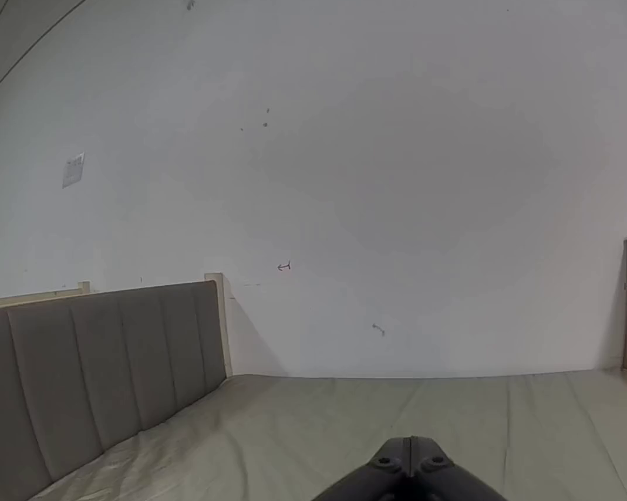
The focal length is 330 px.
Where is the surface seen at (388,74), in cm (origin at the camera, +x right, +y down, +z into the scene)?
(23.6, -66.0, 112.5)

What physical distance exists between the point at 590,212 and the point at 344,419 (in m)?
1.061

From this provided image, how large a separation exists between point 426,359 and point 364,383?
23.0cm

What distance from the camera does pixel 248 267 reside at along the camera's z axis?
1.260 meters

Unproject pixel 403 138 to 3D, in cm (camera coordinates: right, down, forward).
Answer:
(29.2, -39.7, 109.7)

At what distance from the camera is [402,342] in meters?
1.069

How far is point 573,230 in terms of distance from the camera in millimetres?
894

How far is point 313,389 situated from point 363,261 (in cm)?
45.5

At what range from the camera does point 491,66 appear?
100.5cm

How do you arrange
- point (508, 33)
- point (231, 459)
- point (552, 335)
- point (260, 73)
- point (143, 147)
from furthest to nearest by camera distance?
point (143, 147), point (260, 73), point (508, 33), point (552, 335), point (231, 459)

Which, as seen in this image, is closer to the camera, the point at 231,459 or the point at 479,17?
the point at 231,459

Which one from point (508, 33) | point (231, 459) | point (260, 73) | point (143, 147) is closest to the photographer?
point (231, 459)

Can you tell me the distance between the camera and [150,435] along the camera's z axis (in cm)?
72.2

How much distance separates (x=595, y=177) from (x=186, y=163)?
158.8cm

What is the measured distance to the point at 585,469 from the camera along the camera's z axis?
1.165 ft

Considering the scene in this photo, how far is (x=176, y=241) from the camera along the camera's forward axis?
4.489 ft

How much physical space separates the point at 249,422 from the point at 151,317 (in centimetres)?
39.4

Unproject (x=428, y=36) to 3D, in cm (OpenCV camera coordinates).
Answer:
(37.5, -84.7, 108.6)

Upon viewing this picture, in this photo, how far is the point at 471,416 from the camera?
674 mm

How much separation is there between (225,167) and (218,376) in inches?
30.80

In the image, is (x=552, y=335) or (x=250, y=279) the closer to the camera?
(x=552, y=335)

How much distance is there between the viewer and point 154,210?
1.413 m

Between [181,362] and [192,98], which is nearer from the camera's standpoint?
[181,362]
